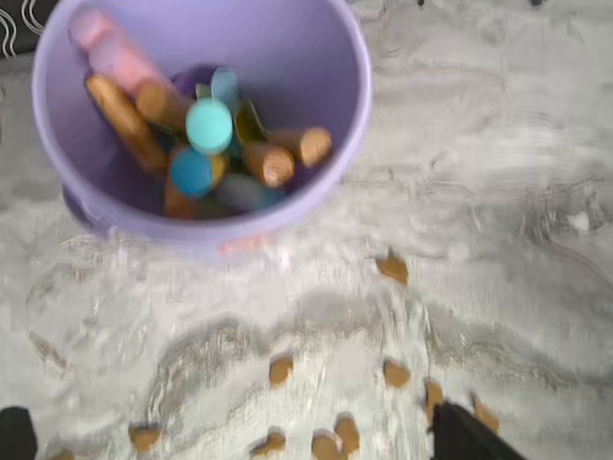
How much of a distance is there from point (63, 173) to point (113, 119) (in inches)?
3.54

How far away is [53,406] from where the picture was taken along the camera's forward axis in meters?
0.327

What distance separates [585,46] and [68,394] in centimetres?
65.7

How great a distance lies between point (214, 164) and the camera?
0.233m

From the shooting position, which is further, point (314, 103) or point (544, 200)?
point (544, 200)

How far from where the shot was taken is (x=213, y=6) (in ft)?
0.997

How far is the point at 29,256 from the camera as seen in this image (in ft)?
1.165

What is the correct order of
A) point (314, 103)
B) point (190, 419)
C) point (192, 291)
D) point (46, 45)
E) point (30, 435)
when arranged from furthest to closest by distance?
point (192, 291), point (190, 419), point (314, 103), point (46, 45), point (30, 435)

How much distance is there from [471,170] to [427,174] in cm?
4.6

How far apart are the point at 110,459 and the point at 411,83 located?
459mm

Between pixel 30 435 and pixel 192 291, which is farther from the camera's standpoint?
pixel 192 291

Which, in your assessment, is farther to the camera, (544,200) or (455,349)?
(544,200)

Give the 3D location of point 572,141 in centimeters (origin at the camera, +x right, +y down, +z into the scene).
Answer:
(27.9, -9.1, 49.2)

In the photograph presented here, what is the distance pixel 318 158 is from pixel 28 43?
41.1 centimetres

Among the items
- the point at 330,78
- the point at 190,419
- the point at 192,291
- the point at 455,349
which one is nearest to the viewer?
the point at 330,78

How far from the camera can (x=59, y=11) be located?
0.755ft

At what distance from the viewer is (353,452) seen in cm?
36.2

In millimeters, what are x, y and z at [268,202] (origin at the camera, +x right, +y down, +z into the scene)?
(-25, -17, 260)

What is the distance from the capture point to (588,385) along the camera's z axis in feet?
1.361

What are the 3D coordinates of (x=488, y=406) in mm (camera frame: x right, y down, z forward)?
(150, 139, 394)

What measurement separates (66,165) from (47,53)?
2.92 inches

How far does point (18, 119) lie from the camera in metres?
0.389

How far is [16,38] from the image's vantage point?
0.410 m
